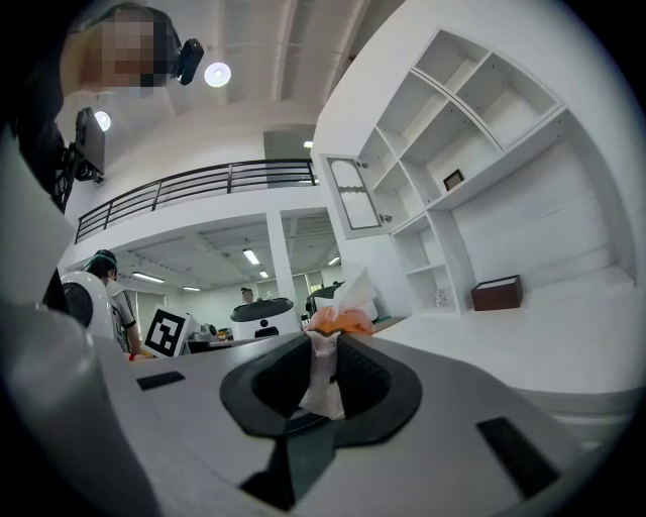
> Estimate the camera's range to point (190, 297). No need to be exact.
About 178 in from the camera.
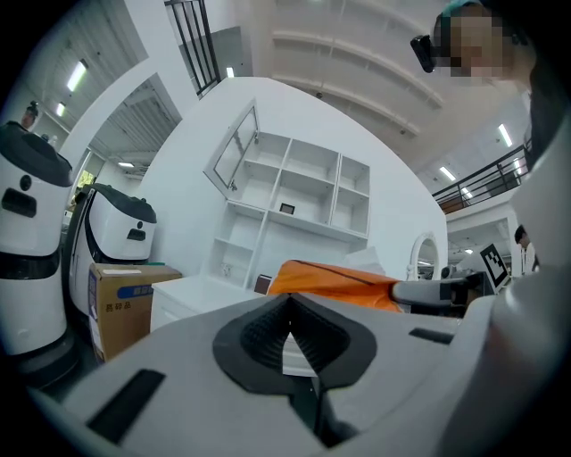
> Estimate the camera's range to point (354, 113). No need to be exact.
About 132 in from the camera.
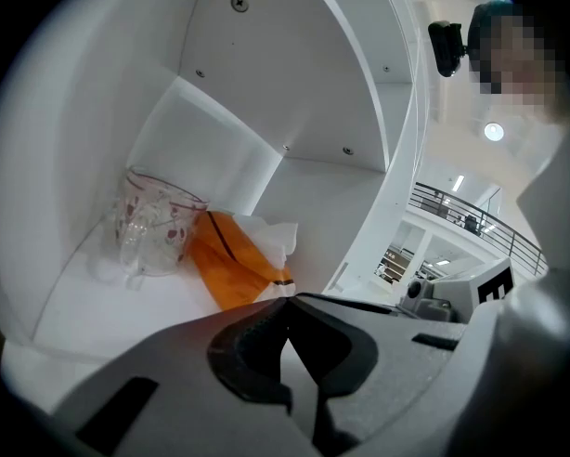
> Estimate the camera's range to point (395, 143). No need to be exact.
About 6 in from the camera.
